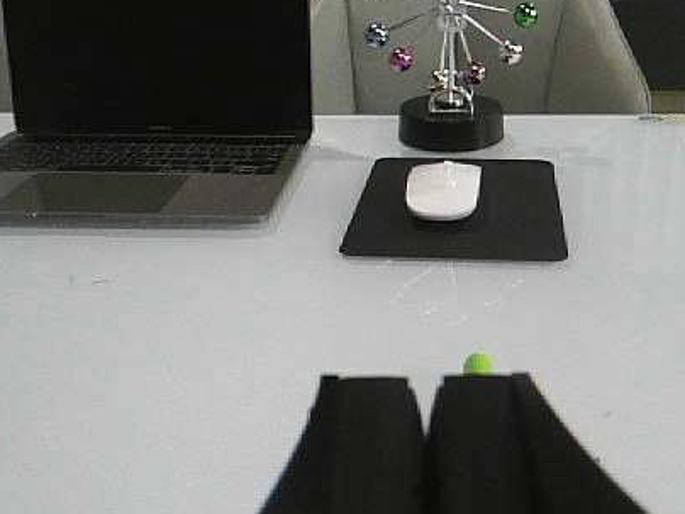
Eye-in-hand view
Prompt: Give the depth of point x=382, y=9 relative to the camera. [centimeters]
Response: 108.4

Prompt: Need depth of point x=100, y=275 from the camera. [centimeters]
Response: 59.5

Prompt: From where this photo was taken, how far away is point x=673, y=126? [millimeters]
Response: 859

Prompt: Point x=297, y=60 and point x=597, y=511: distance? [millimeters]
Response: 782

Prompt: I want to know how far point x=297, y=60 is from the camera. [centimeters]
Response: 83.1

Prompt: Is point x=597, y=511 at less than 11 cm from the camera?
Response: yes

